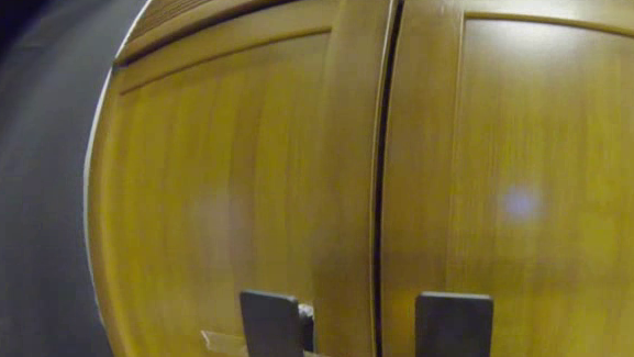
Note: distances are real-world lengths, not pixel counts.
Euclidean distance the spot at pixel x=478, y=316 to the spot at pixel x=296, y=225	4.1 inches
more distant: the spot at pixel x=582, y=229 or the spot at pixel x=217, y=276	the spot at pixel x=217, y=276
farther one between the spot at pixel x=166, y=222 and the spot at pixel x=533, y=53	the spot at pixel x=166, y=222
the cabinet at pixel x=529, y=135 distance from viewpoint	5.2 inches
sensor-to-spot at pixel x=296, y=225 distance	7.2 inches
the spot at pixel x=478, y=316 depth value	4.3 inches
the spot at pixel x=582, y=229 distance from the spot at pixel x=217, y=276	8.0 inches
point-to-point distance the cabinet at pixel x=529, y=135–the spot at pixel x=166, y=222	8.8 inches
